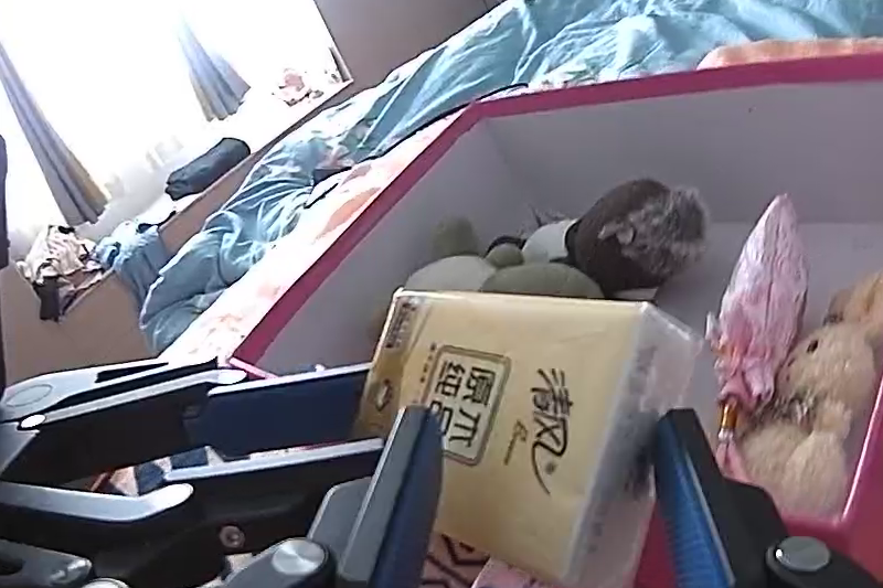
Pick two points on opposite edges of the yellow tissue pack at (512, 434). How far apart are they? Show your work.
True span ≈ 5.1 cm
Edges: (478, 551), (553, 297)
Span in pixels = √((553 - 478)² + (551 - 297)²) = 265 px
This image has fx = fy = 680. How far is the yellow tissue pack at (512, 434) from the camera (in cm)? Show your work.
Depth = focal length × true span / span in pixels = 680 × 5.1 / 265 = 13.1 cm
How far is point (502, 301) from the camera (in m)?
0.139
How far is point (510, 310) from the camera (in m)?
0.136
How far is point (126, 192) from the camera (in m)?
2.193
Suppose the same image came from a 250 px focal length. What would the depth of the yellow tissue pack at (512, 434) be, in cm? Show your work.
Depth = focal length × true span / span in pixels = 250 × 5.1 / 265 = 4.8 cm
